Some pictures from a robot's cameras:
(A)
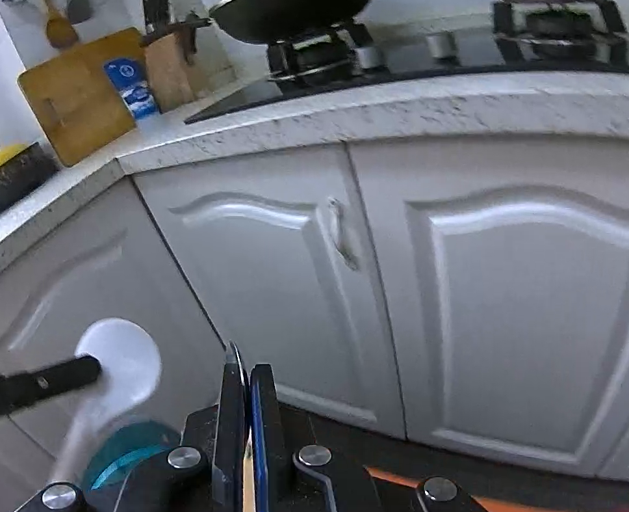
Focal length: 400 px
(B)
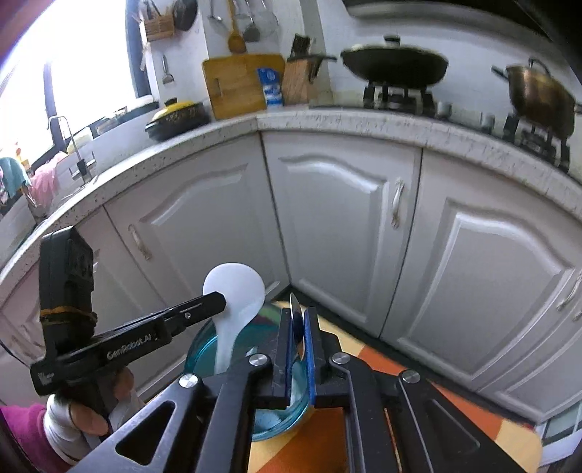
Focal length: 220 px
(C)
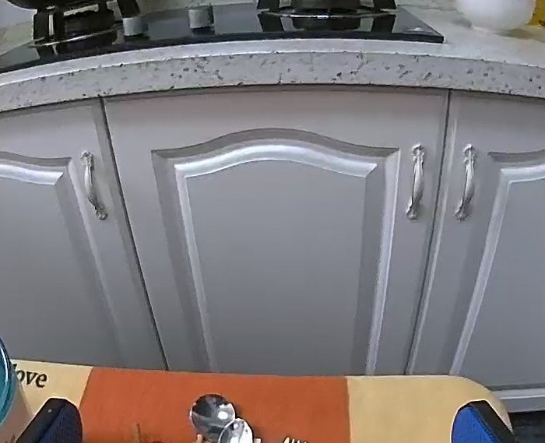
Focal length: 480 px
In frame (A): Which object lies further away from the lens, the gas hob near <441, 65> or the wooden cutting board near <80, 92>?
The wooden cutting board.

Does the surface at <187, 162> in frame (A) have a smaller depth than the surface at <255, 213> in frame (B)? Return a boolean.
True

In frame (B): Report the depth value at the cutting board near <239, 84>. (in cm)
67.5cm.

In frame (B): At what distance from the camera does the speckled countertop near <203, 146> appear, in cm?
46.2cm.

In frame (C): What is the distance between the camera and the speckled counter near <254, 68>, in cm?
54.1cm.

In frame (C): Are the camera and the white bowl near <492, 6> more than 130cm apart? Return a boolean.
False

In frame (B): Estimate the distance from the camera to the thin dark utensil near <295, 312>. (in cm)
11.9cm.

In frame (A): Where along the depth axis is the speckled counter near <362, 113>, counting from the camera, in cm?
40.2cm.

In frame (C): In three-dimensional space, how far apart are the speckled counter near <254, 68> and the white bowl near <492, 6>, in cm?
40.6cm.

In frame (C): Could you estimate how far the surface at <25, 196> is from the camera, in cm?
68.5cm.

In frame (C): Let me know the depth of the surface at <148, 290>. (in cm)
76.8cm.

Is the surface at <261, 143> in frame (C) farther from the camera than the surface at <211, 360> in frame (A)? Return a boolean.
False

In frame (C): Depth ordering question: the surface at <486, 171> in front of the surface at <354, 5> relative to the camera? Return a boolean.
True

